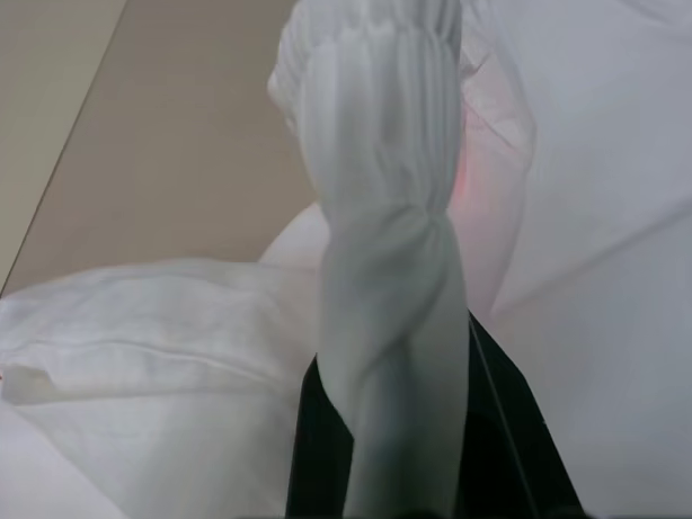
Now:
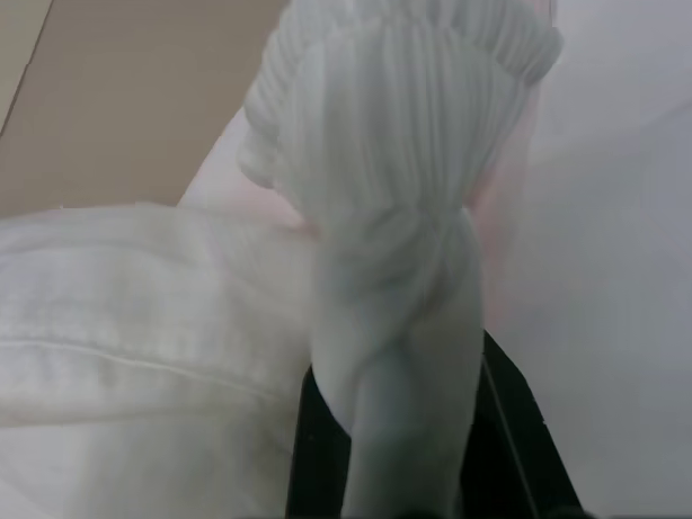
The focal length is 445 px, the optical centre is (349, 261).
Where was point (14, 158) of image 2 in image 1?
[60, 215]
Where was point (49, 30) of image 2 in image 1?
[92, 108]
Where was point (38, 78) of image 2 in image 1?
[82, 147]
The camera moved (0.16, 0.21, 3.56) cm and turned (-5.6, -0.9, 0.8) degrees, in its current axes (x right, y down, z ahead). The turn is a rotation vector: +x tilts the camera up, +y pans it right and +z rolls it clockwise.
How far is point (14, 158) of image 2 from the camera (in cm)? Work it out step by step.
Same point in image 1: (60, 215)
Lens distortion: small
Without the rotation = (60, 215) rotated by (5.6, 0.9, -0.8) degrees = (65, 175)
Shift in x = 65 - 14 = 51 px
Pixels from centre = 65 - 349 = -284 px
Depth = (focal length * move right - pixels from centre * move ahead) / shift = (445 * 0.16 - (-284) * 3.56) / 51 = (71.2 - (-1011.04)) / 51 = 1082.24 / 51 = 21.2 cm
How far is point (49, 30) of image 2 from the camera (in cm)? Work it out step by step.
Same point in image 1: (92, 108)
Lens distortion: small
Without the rotation = (92, 108) rotated by (5.6, 0.9, -0.8) degrees = (89, 63)
Shift in x = 89 - 49 = 40 px
Pixels from centre = 89 - 349 = -260 px
Depth = (focal length * move right - pixels from centre * move ahead) / shift = (445 * 0.16 - (-260) * 3.56) / 40 = (71.2 - (-925.6)) / 40 = 996.8 / 40 = 24.9 cm
